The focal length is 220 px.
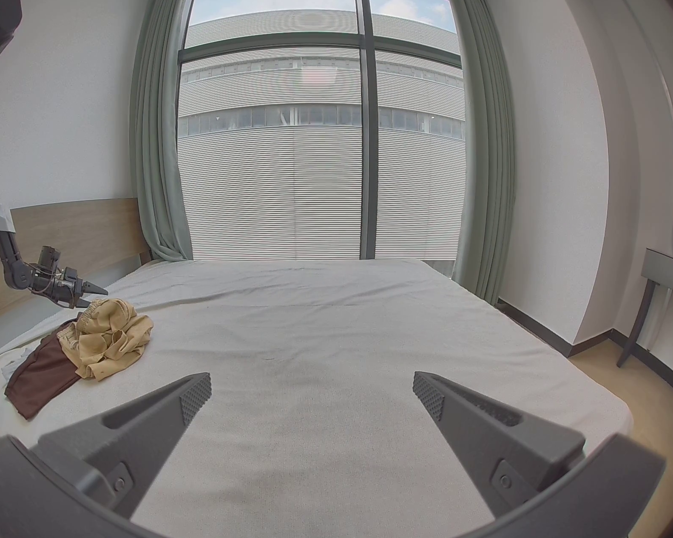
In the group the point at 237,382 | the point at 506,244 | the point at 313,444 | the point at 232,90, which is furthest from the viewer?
the point at 506,244

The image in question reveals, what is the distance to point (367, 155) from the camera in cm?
137.3

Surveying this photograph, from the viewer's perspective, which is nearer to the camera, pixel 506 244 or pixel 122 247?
pixel 122 247

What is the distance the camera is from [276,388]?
0.433 meters

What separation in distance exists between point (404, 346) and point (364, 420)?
27.4 cm

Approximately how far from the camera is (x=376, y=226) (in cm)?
148.6

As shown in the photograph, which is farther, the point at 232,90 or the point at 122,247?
the point at 232,90

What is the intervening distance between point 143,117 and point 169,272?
3.577 ft

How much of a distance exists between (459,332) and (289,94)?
1.706 meters

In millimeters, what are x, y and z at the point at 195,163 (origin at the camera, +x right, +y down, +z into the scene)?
(-989, -758, 1279)

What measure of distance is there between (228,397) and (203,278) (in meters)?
0.859

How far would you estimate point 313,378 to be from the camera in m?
0.466

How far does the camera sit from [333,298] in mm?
884

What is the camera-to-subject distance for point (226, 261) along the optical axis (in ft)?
4.569

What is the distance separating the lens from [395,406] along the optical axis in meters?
0.395

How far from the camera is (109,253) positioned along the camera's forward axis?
0.894m

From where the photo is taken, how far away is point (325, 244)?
1.614m

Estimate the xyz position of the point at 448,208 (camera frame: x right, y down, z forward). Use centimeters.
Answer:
(83.8, -44.0, 152.3)

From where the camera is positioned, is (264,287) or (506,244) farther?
(506,244)

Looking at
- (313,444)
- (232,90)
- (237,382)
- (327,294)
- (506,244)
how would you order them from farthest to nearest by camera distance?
(506,244), (232,90), (327,294), (237,382), (313,444)

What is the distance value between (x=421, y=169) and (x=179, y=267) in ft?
5.822

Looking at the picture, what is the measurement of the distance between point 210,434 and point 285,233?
1.374 metres

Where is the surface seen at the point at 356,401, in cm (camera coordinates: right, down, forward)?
(4.6, 26.8, 40.8)
